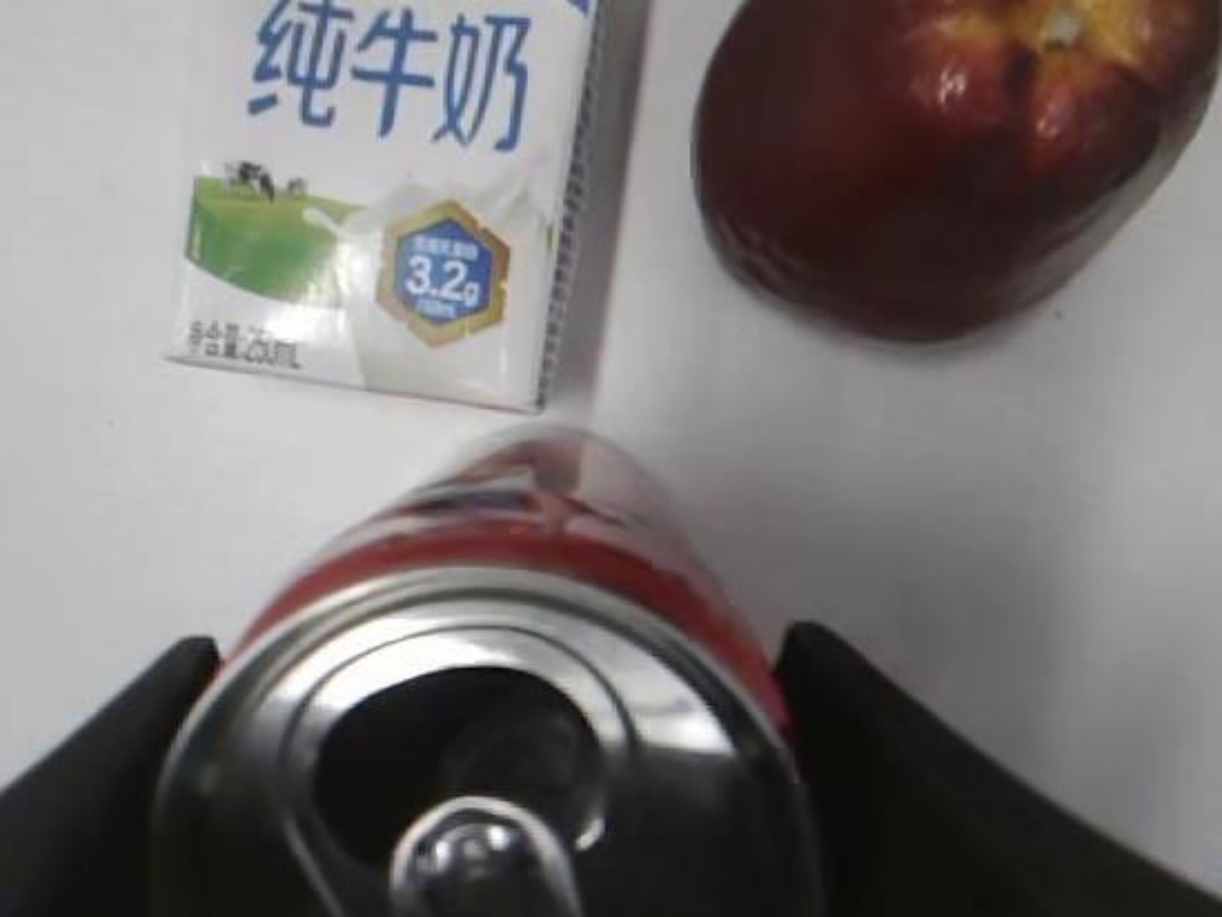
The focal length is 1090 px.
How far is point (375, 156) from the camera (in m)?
0.173
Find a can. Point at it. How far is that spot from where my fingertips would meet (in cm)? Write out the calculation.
Where the fingertips would meet: pixel (504, 722), depth ≈ 12.1 cm
Can: pixel (481, 811), depth ≈ 8.3 cm
Forward = object depth - fingertip depth = 8.3 - 12.1 = -3.8 cm
Right of the fingertips ≈ -0.1 cm
Down from the fingertips ≈ -0.1 cm
Distance = √(forward² + right² + down²) = √((-3.8)² + (-0.1)² + (-0.1)²) = 3.8 cm
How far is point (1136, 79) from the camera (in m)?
0.136
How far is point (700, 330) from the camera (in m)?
0.212
